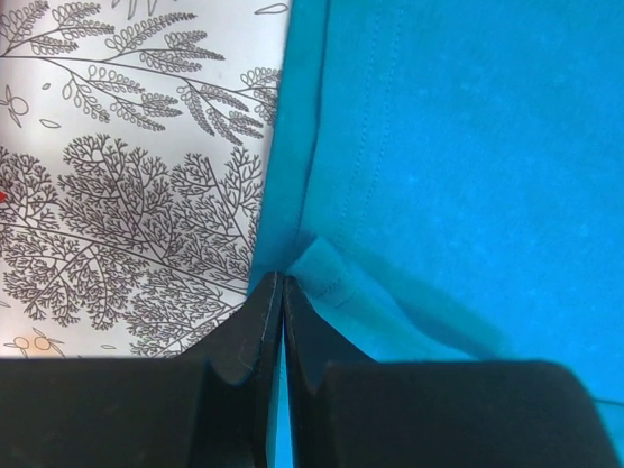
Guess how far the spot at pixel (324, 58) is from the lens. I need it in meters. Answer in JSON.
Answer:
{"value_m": 0.130}
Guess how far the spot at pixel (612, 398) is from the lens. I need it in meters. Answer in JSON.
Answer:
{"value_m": 0.183}
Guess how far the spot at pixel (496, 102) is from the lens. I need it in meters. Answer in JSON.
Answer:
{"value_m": 0.136}
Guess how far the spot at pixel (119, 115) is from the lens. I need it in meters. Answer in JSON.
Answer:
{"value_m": 0.137}
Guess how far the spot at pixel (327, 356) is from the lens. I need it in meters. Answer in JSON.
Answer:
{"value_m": 0.080}
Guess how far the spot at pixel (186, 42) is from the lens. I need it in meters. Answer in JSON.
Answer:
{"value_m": 0.128}
